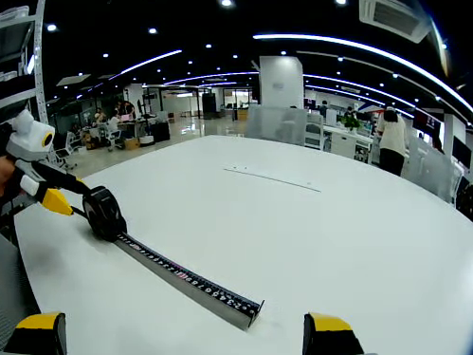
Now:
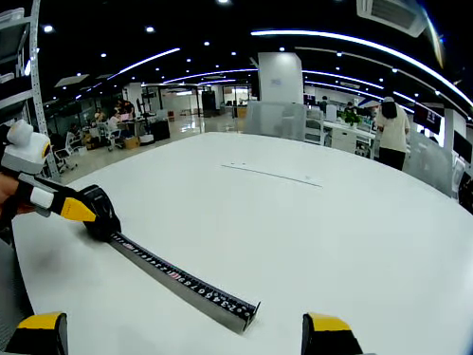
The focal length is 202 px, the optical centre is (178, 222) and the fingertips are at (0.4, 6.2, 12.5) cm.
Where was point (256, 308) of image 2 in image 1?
[260, 306]
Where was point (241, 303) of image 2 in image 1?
[246, 301]
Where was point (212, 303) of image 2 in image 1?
[219, 301]
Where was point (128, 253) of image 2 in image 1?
[134, 254]
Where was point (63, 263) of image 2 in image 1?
[67, 262]
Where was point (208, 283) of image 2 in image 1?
[214, 282]
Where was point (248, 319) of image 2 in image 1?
[253, 316]
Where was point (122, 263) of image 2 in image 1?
[128, 263]
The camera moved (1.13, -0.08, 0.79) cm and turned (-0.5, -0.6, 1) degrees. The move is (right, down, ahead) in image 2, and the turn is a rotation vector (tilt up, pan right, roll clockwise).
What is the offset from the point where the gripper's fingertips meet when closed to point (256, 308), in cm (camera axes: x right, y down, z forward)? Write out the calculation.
Same point in image 1: (260, 306)
Lens distortion: too large to triangulate
Estimated depth ≈ 16.9 cm
Right of the camera ≈ 7.4 cm
Down from the camera ≈ 8.2 cm
Offset = (right, down, depth) - fingertips = (7.4, 8.2, 16.9) - (0.4, 6.2, 12.5) = (7.0, 2.0, 4.4) cm
Between the fingers? no
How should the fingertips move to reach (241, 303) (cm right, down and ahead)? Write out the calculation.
Same point in image 1: (246, 301)
Lens distortion: too large to triangulate
Estimated depth ≈ 17.9 cm
Right of the camera ≈ 6.1 cm
Down from the camera ≈ 7.9 cm
Offset = (right, down, depth) - fingertips = (6.1, 7.9, 17.9) - (0.4, 6.2, 12.5) = (5.7, 1.7, 5.4) cm
Between the fingers? no
